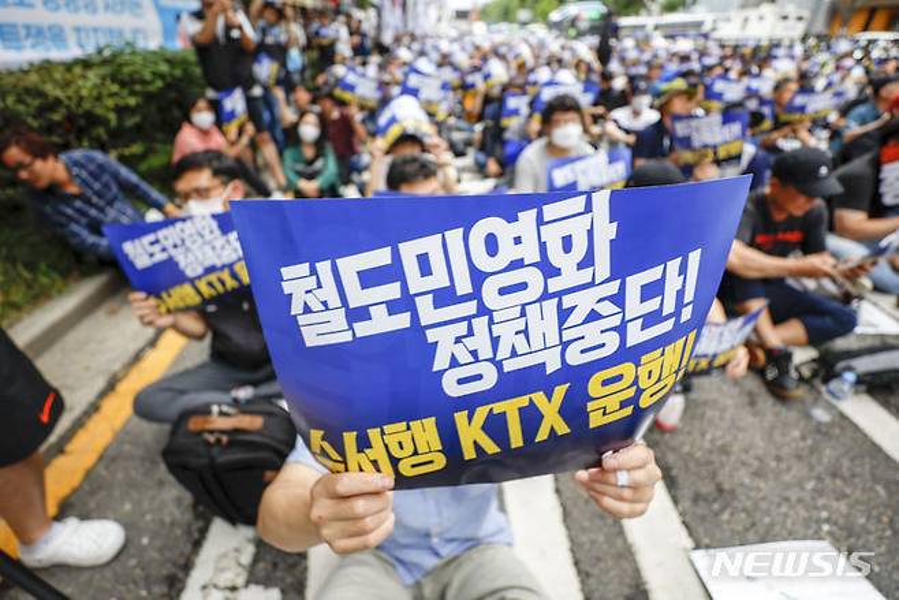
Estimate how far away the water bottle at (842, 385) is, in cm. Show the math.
Endpoints: (826, 394), (857, 373)
Real size: about 21.3 cm
Size in pixels = sqrt((857 - 826)^2 + (394 - 373)^2) = 37 px
Focal length: about 470 px
Depth = focal length * real size / size in pixels = 470 * 21.3 / 37 = 270.6 cm
